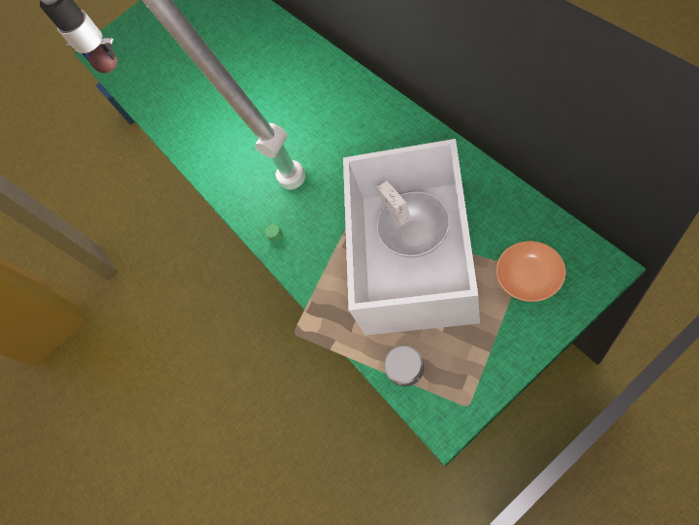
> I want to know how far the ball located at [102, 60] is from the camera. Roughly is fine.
5 feet
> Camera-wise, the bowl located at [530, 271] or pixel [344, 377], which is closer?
The bowl located at [530, 271]
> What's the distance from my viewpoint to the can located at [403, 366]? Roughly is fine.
4 feet
